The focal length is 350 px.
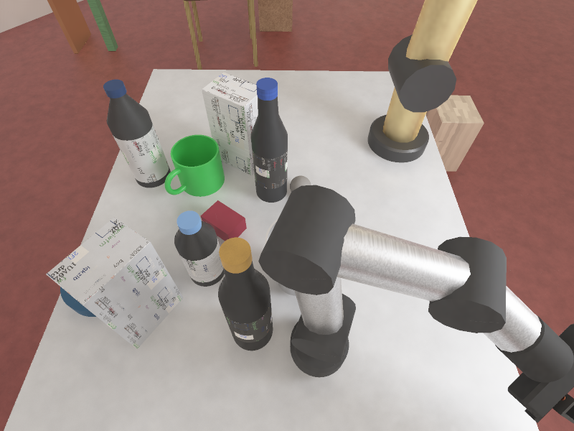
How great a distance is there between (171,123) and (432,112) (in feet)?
4.367

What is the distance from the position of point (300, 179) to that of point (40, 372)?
0.486m

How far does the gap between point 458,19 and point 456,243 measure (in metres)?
0.378

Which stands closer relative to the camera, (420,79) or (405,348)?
(405,348)

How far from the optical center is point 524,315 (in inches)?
12.26

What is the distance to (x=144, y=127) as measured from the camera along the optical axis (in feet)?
1.892

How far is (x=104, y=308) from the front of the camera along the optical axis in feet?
1.291

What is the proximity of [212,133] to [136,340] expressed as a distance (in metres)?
0.383

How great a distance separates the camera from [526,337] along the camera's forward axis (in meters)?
0.311

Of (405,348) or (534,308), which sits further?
(534,308)

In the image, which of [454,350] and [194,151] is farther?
[194,151]

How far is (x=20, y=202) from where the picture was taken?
167.4 cm

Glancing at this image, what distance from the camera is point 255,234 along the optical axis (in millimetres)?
613

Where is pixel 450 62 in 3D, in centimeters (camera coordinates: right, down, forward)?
(114.2, -106.7, 242.6)

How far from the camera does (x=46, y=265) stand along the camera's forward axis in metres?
1.476

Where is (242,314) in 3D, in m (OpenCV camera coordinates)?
(-0.049, 0.109, 0.383)

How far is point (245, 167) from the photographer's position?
2.255ft
